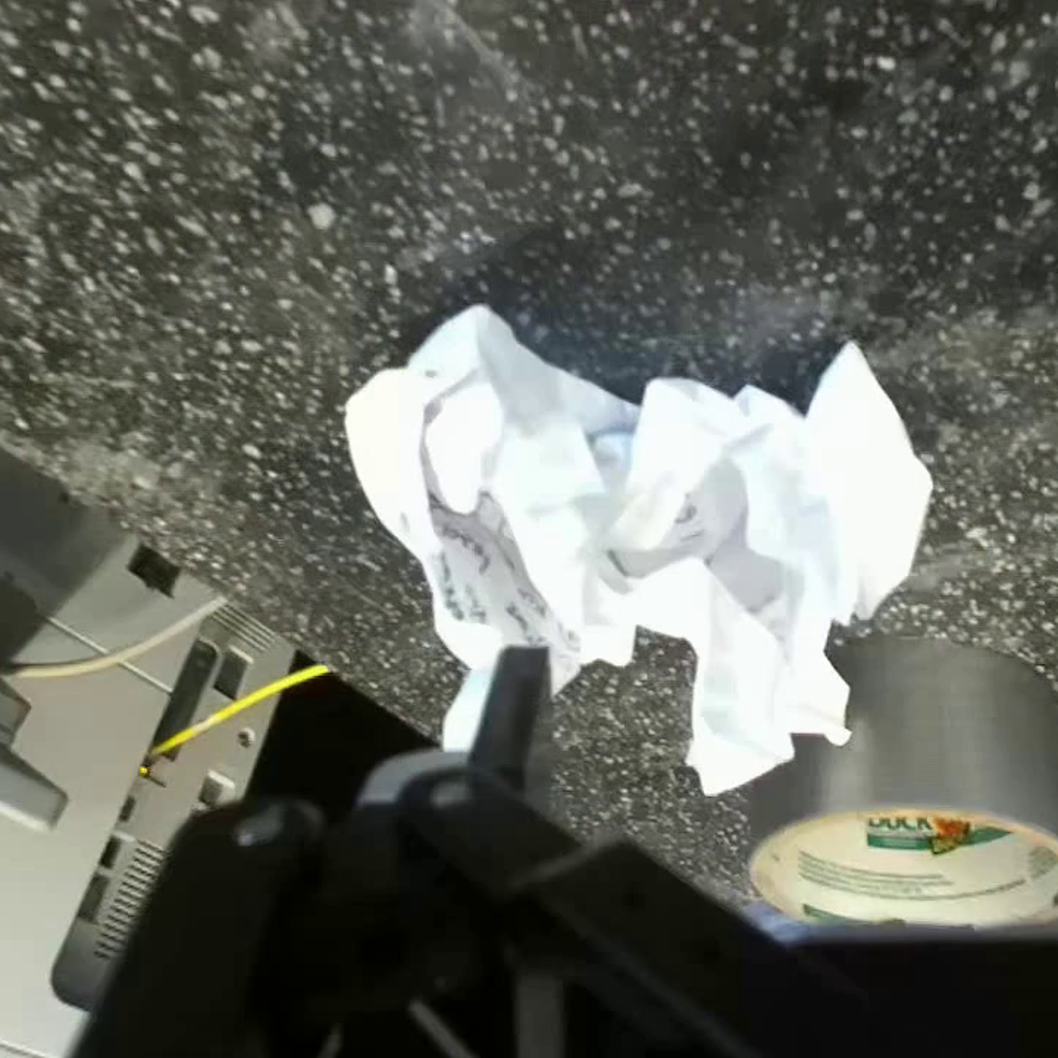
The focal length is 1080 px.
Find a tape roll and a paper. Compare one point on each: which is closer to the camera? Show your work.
Tape roll: pixel (891, 857), depth ≈ 31.9 cm
Paper: pixel (695, 512), depth ≈ 19.6 cm
Compare the depths: 19.6 < 31.9
Closer: paper
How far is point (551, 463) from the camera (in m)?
0.177
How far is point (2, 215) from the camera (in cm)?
20.5
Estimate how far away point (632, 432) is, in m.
0.194
